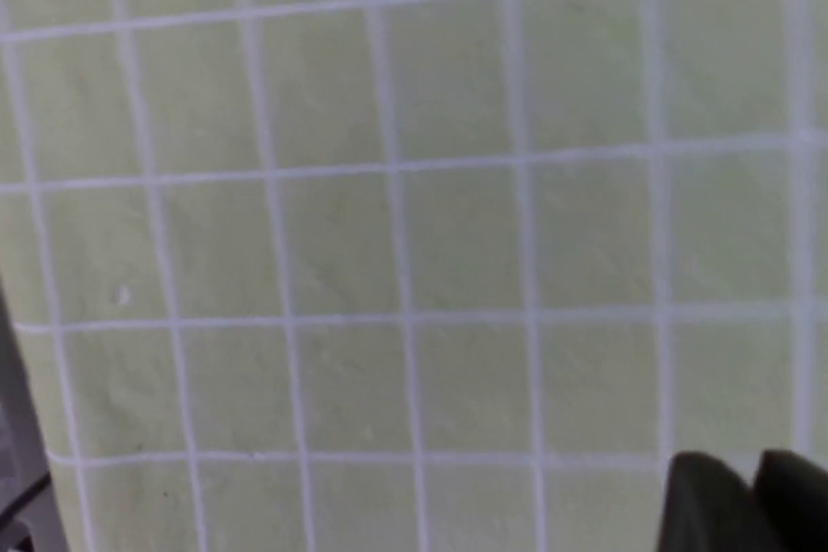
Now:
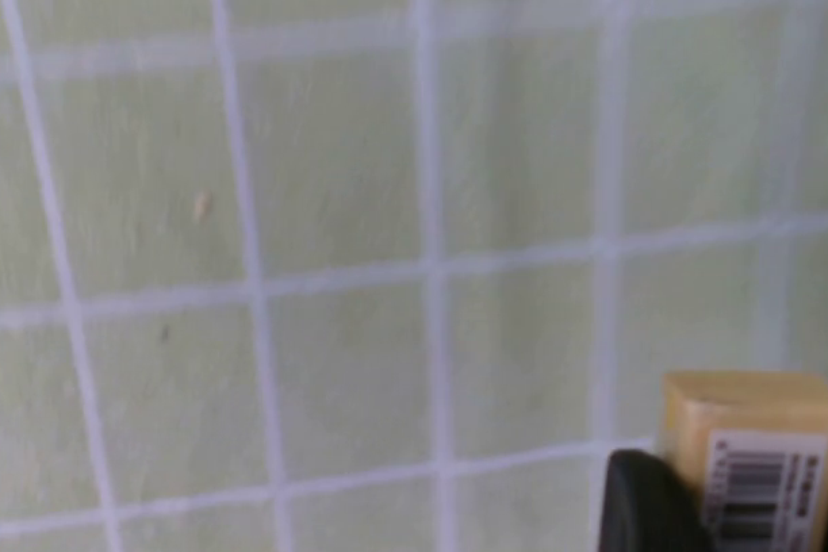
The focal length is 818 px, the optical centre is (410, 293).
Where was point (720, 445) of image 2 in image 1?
out of view
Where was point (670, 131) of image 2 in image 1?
out of view
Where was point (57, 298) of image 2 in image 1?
[495, 8]
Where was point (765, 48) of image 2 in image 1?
out of view
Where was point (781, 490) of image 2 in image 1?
out of view
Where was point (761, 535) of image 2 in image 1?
out of view
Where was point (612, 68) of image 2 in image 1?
out of view
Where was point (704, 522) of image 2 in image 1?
on the gripper
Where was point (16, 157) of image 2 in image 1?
out of view
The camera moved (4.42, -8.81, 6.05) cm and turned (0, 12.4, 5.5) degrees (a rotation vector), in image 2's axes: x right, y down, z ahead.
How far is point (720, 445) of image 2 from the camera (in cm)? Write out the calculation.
In image 1: out of view, so can't triangulate
Depth by eye ≈ 10.2 cm
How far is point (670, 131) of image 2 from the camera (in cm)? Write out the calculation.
In image 1: out of view, so can't triangulate
Depth by eye ≈ 19.7 cm
